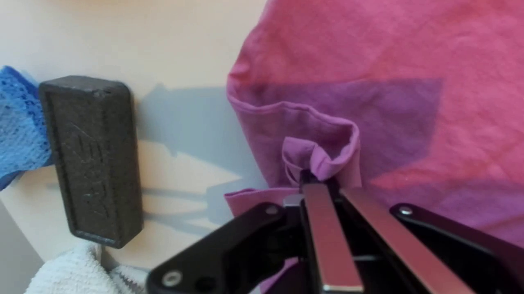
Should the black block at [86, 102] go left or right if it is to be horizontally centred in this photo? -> Right.
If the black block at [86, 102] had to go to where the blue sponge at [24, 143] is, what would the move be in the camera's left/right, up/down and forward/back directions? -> Left 6.9 centimeters, down 2.5 centimeters, forward 3.9 centimeters.
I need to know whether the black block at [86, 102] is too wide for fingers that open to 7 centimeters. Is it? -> No.
